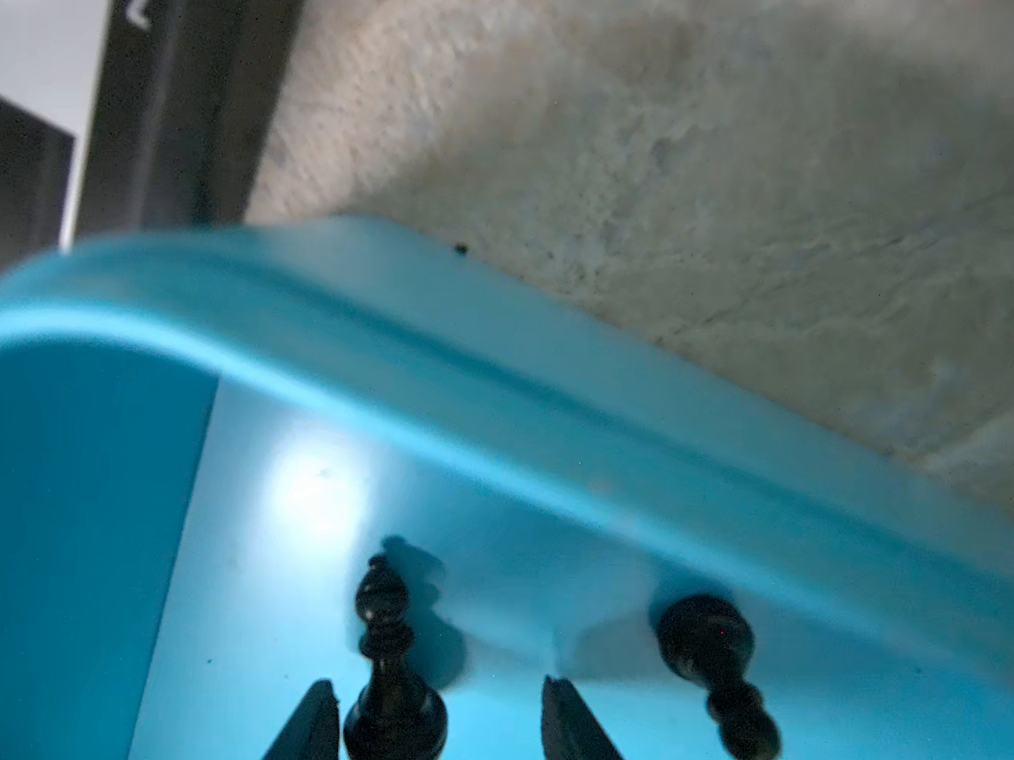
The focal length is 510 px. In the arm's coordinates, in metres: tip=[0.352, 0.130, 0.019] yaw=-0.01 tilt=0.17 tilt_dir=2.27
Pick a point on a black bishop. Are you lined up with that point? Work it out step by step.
Black bishop: at (387, 662)
Going straight down, the gripper lands at: (433, 700)
Error right in the image ≈ -0.009 m
Error up in the image ≈ 0.006 m
Image right, in the arm's axes = (cos(yaw), sin(yaw)) = (cos(-0.01), sin(-0.01)) = (1.000, -0.010)
Image up, in the arm's axes = (-sin(yaw), cos(yaw)) = (0.010, 1.000)
Move = error right × image right + error up × image up = -0.009 × (1.000, -0.010) + 0.006 × (0.010, 1.000) = (-0.009, 0.006) m
Goal = tip + move = (0.352, 0.130) + (-0.009, 0.006) = (0.343, 0.136) m
Distance to move = √((-0.009)² + 0.006²) = 0.011 m
Lined up (within 0.02 m)? 0.011 < 0.02, so yes
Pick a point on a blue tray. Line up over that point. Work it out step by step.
Blue tray: at (19, 597)
Going straight down, the gripper lands at: (433, 700)
Error right in the image ≈ -0.038 m
Error up in the image ≈ 0.045 m
Image right, in the arm's axes = (cos(yaw), sin(yaw)) = (cos(-0.01), sin(-0.01)) = (1.000, -0.010)
Image up, in the arm's axes = (-sin(yaw), cos(yaw)) = (0.010, 1.000)
Move = error right × image right + error up × image up = -0.038 × (1.000, -0.010) + 0.045 × (0.010, 1.000) = (-0.038, 0.045) m
Goal = tip + move = (0.352, 0.130) + (-0.038, 0.045) = (0.314, 0.175) m
Distance to move = √((-0.038)² + 0.045²) = 0.059 m
Lined up before the move (within 0.02 m)? 0.059 ≥ 0.02, so no
